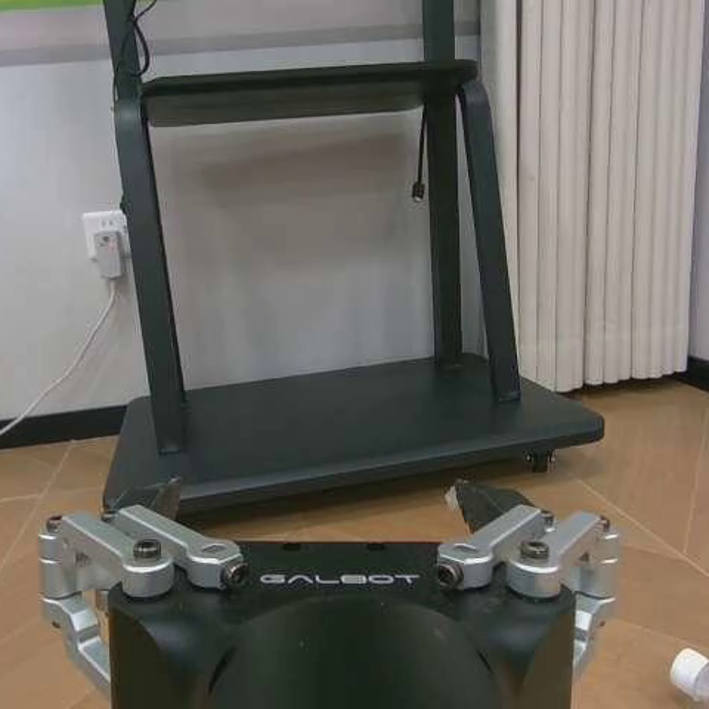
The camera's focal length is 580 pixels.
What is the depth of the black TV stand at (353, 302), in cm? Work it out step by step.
Real size ≈ 56.2 cm
Opposite edges: (353, 67), (353, 483)
Size in the image = 483 − 67 = 416 px
Depth = focal length × real size / size in the image = 580 × 56.2 / 416 = 78.4 cm
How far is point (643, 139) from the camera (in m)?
1.011
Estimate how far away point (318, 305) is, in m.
1.161
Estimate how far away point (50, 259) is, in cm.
107.4
